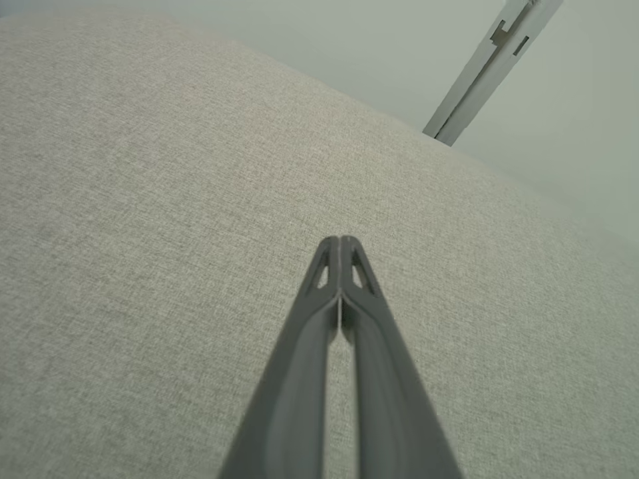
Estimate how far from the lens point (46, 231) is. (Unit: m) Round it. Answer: It's roughly 0.15 m from the lens.
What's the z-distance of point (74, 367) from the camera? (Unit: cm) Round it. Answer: Somewhere near 13 cm.
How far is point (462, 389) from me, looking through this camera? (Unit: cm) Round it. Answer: Depth: 18 cm.
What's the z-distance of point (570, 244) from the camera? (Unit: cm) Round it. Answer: Looks like 33 cm.
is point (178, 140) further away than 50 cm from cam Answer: no
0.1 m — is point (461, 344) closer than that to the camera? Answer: no
